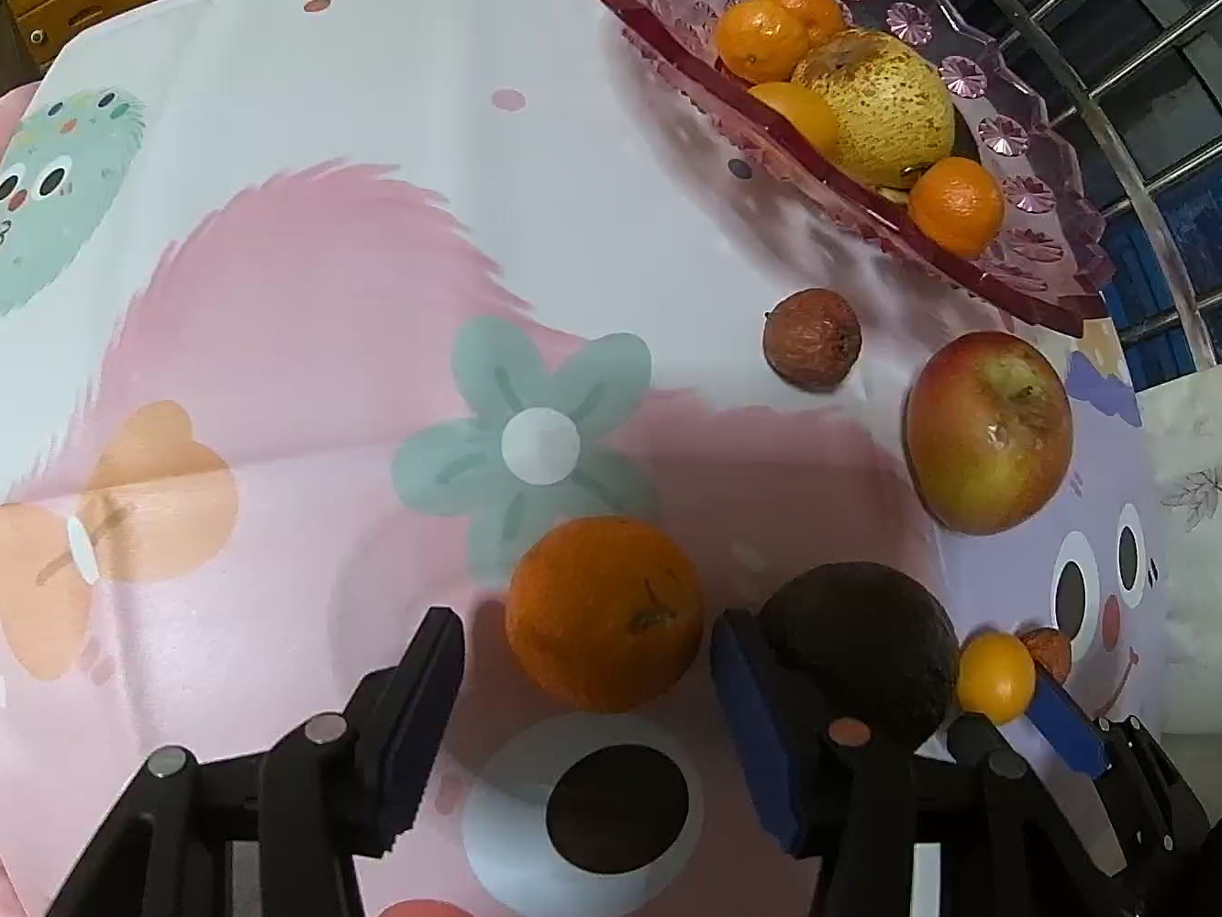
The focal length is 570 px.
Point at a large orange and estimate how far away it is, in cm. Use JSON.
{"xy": [605, 613], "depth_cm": 10.9}
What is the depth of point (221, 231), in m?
0.136
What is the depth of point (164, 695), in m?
0.112
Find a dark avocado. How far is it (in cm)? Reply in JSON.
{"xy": [864, 653], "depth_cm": 10.7}
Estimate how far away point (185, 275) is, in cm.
13.2
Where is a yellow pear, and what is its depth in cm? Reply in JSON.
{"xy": [883, 104], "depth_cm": 14.1}
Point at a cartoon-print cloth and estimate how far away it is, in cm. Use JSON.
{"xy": [291, 299], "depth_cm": 13.9}
